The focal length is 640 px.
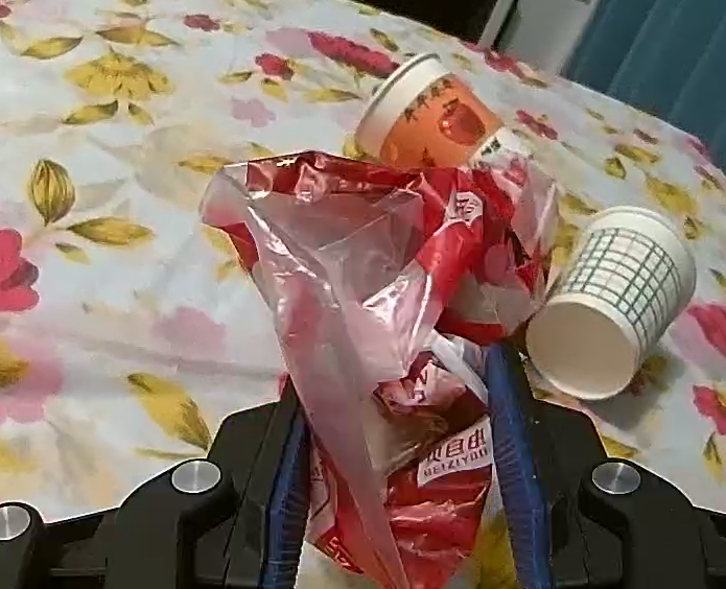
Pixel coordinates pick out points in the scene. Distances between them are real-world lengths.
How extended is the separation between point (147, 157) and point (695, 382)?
0.997 ft

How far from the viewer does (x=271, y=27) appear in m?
0.455

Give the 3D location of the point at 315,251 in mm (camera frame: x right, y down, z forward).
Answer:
(-8, -8, 113)

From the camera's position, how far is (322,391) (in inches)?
4.03

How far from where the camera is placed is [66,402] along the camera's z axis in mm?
188

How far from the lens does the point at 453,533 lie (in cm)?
11.4

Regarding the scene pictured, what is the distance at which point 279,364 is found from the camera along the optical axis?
9.15 inches

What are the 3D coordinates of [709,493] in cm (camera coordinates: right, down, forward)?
(15.3, 9.5, 24.7)

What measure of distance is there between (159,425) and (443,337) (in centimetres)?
12.0

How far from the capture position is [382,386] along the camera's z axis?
0.113 metres

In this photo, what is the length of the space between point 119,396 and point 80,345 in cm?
2.5

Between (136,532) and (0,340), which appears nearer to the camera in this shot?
(136,532)

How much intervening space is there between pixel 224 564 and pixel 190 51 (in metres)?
0.379

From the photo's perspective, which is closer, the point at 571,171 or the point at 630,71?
the point at 571,171

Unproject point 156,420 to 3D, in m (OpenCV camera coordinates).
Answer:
(-0.067, 0.042, 0.197)

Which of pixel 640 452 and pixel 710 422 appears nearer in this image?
pixel 640 452

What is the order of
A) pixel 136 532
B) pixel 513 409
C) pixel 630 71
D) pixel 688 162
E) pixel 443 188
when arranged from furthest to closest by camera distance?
pixel 630 71 → pixel 688 162 → pixel 443 188 → pixel 513 409 → pixel 136 532

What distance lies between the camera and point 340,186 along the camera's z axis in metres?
0.122

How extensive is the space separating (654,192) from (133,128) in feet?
1.293

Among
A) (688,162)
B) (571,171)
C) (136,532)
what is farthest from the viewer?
(688,162)

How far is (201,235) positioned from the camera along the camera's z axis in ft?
0.874

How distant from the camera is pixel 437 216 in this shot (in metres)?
0.122
